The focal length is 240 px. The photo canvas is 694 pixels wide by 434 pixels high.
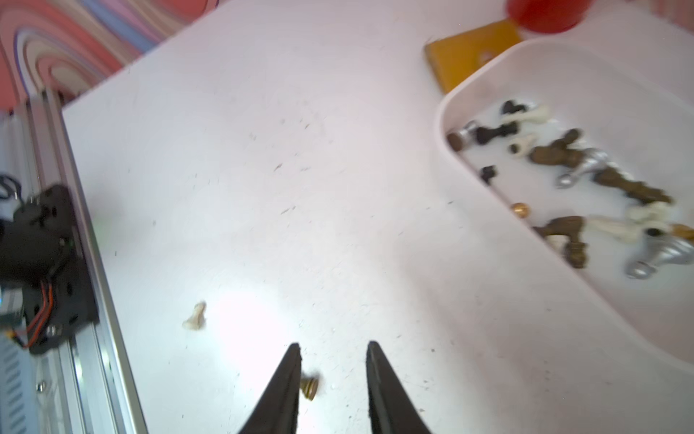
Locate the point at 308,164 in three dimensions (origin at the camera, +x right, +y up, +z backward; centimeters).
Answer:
(-3.2, 5.9, -29.5)

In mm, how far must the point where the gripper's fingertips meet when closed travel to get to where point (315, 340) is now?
150

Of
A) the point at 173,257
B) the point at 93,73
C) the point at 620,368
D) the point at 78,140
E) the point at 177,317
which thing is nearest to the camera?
the point at 620,368

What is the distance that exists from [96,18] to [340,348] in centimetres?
60.0

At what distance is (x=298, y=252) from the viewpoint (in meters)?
0.26

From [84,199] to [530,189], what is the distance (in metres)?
0.55

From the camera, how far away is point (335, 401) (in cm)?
21.3

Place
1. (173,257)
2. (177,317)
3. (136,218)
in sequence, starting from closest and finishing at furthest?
(177,317) → (173,257) → (136,218)

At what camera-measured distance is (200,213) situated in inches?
11.56

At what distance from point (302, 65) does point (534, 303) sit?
1.246 feet

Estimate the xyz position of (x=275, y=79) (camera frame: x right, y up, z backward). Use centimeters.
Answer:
(-8.4, 18.3, -34.8)

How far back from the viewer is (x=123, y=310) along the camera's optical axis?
0.27 metres

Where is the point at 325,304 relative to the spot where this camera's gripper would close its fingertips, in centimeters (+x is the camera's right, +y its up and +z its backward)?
(-1.0, -3.1, -14.5)

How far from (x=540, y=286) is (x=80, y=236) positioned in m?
0.52

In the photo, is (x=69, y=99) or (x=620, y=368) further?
(x=69, y=99)

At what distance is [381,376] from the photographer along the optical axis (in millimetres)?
74

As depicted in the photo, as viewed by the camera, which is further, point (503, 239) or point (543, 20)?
point (543, 20)

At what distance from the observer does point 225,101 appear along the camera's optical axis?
34.9cm

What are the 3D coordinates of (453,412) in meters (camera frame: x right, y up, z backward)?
(0.098, -0.151, -0.200)

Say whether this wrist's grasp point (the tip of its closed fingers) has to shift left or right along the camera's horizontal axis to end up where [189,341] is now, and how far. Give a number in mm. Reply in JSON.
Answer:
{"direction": "left", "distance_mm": 148}

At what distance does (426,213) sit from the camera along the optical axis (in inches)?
10.05

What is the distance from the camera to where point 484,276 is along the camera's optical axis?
0.23 m

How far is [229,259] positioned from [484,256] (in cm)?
26.4

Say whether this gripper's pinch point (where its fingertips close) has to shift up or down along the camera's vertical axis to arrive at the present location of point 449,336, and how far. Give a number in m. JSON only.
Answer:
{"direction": "down", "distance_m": 0.049}

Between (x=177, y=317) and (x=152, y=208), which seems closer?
(x=177, y=317)

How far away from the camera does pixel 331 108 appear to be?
1.040 ft

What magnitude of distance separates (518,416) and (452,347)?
0.06 m
